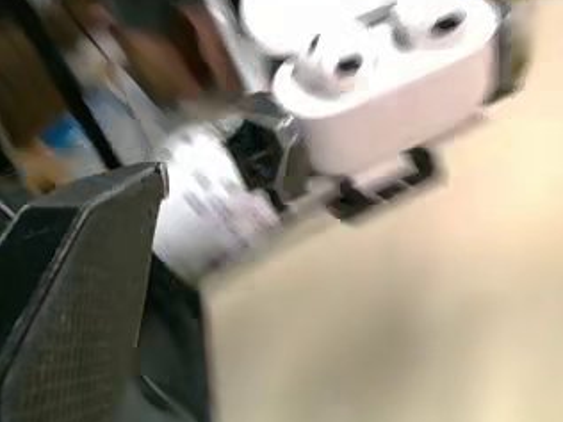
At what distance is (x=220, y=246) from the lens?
12.39 inches

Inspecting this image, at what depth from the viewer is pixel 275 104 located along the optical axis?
0.669 ft

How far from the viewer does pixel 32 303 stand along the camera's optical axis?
0.211 ft

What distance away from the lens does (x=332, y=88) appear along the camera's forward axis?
19.7 cm

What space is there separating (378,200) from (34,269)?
191 millimetres

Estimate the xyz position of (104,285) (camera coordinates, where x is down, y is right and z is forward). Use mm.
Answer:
(8, -19, 79)

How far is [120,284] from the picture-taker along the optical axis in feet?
0.279

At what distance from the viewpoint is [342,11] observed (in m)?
0.217

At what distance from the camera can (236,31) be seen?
23.4 centimetres

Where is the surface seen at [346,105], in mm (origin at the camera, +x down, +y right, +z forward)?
(-30, 18, 195)

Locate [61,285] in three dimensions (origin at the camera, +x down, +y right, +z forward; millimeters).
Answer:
(7, -20, 68)

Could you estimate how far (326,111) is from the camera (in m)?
0.195

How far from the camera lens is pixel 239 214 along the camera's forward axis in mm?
309
